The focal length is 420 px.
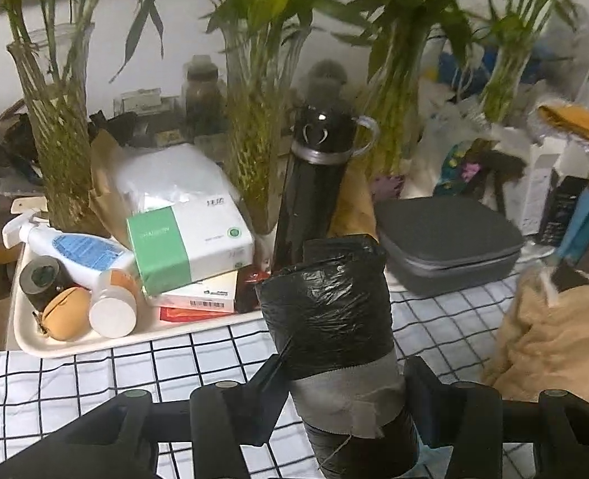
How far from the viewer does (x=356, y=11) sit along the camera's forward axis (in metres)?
0.417

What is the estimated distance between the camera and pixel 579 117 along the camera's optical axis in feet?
2.382

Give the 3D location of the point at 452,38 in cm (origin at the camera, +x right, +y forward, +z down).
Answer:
(23.7, 56.9, -32.3)

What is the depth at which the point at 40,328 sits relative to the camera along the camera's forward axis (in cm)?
42.0

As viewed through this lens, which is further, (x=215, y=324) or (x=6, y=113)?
(x=6, y=113)

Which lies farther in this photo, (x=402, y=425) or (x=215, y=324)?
(x=215, y=324)

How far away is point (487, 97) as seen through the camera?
68.1 cm

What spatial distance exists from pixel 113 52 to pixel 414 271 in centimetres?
86.2

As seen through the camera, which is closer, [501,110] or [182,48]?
[501,110]

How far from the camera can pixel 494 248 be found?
51.3cm

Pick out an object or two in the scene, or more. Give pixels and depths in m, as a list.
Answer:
- green-and-white tissue box [188, 244]: 0.446 m
- cream tray [32, 338]: 0.408 m
- grey zip case [448, 244]: 0.515 m
- checked tablecloth [70, 390]: 0.377 m
- black thermos [314, 188]: 0.433 m

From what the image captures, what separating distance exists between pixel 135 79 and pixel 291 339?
95.9 centimetres

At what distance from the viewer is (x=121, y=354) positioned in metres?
0.423

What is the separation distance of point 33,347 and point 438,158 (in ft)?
2.189

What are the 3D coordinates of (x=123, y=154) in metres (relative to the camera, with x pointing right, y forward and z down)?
(-0.253, 0.569, -0.127)

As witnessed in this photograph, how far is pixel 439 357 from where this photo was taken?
1.530 feet

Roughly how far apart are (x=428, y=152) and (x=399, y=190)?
108mm

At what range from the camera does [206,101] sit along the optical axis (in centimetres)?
83.7
